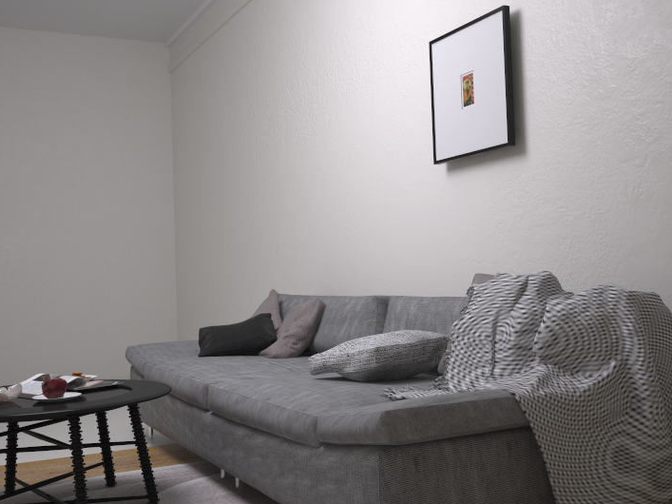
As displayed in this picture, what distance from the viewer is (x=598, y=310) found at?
255cm

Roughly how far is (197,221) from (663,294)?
538 cm

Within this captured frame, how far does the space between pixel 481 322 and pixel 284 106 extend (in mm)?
3252

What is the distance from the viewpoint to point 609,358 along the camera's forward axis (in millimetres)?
2492

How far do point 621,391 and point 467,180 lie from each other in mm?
1533

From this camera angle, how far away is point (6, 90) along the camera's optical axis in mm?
7676

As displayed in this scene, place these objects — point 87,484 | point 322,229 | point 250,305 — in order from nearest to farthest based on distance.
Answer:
point 87,484 < point 322,229 < point 250,305

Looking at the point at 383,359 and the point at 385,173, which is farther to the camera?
the point at 385,173

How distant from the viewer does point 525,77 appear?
338 cm

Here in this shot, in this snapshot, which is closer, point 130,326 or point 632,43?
point 632,43

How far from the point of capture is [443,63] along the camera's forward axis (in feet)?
12.5

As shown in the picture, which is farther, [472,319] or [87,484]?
[87,484]

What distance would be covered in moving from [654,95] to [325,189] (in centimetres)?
262

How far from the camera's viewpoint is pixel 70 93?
7912mm

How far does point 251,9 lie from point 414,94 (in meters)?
2.53

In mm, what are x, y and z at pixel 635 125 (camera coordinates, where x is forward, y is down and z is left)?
(2848, -436, -1028)

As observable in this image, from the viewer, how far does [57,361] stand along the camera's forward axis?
7.77 m

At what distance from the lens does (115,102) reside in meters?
8.09

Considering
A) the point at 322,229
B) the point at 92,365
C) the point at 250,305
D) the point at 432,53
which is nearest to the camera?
the point at 432,53

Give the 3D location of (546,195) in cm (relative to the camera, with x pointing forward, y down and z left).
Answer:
(328, -22, -83)

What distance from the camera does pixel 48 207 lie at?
7791 mm

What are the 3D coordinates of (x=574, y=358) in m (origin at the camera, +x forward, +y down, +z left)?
(2.49, 0.32, -0.71)

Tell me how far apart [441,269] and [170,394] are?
142 centimetres
